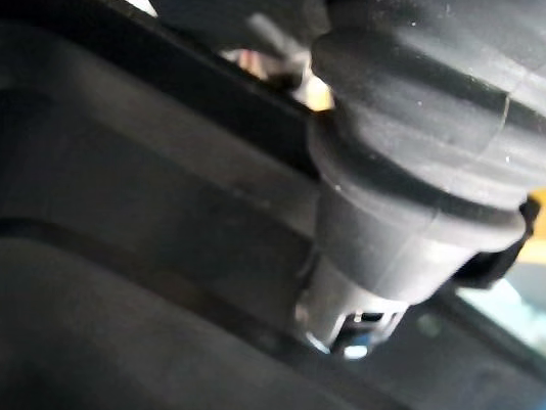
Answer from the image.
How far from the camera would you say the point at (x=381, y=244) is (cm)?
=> 6.6 cm.
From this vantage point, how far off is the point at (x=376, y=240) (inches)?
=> 2.6 in.
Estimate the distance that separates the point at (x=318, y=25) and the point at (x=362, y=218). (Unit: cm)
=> 4.0 cm.
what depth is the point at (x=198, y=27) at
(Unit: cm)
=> 12.5 cm.
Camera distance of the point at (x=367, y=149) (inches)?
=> 2.3 in.
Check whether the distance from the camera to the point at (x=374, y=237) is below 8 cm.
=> Yep.
